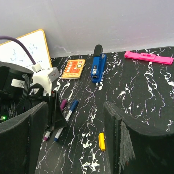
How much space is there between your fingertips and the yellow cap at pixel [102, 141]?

Around 239 mm to the yellow cap at pixel [102, 141].

